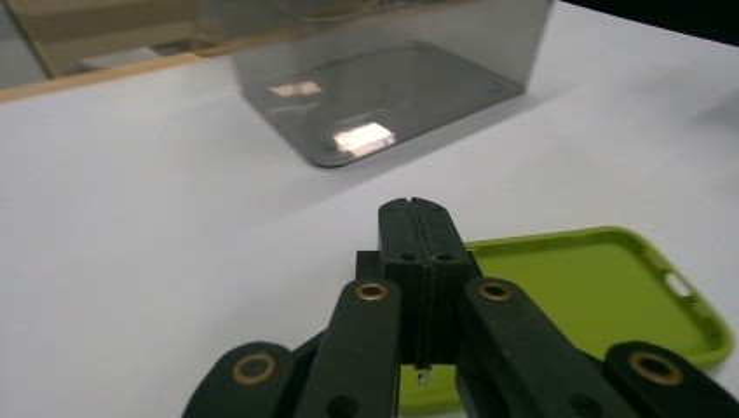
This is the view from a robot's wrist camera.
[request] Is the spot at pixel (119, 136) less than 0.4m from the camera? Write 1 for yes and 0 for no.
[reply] 1
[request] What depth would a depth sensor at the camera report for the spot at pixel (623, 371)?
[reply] approx. 0.054m
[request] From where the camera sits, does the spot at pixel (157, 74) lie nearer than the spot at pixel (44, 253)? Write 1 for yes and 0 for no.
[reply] 0
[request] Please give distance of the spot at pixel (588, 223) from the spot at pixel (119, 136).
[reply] approx. 0.344m
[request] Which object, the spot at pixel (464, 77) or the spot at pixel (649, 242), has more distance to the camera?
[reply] the spot at pixel (464, 77)
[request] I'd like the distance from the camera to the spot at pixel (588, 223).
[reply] approx. 0.225m
